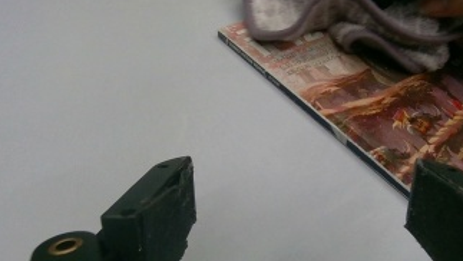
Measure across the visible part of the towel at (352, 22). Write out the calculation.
Actual span ≈ 15.9 cm
Opposite edges: (244, 0), (448, 43)
Apparent span = √((448 - 244)² + (43 - 0)²) = 208 px
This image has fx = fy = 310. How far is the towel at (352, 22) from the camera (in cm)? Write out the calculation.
Depth = focal length · actual span / apparent span = 310 · 15.9 / 208 = 23.7 cm
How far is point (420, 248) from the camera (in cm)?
14.2
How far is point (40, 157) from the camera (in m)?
0.16
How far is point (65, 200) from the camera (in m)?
0.14
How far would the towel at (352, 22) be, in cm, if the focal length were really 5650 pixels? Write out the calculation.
Depth = focal length · actual span / apparent span = 5650 · 15.9 / 208 = 431.9 cm
